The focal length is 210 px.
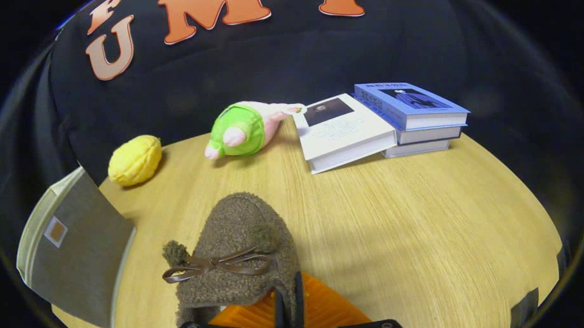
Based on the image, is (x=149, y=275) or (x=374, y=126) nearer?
(x=149, y=275)

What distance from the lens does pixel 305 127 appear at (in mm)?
428

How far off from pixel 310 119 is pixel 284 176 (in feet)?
0.56

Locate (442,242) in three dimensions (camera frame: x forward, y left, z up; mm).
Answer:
(196, -192, -107)

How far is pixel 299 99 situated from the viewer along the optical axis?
26.25 inches

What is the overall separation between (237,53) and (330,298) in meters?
0.70

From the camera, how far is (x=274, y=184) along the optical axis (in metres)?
0.35

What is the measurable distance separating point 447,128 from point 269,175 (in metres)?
0.35

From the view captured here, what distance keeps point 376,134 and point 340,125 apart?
0.271ft

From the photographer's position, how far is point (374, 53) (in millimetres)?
560

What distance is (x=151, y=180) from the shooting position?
0.45 meters

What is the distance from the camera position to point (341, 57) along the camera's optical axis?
57.6 cm

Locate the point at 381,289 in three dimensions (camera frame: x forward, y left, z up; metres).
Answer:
(0.166, -0.096, -0.147)

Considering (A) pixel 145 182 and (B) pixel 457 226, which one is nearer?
(B) pixel 457 226

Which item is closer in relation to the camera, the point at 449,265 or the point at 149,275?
the point at 449,265

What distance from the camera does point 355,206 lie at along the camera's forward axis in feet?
0.92

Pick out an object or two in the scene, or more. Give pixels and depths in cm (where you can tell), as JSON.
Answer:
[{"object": "grey fabric storage box", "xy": [76, 255]}, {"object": "white book", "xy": [346, 134], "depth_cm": 35.5}, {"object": "wooden table", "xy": [419, 223], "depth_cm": 23.2}, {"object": "yellow lemon-shaped toy", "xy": [134, 159], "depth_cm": 41.3}, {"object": "fuzzy brown shoe", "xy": [240, 249]}]

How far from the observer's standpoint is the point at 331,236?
24.2cm
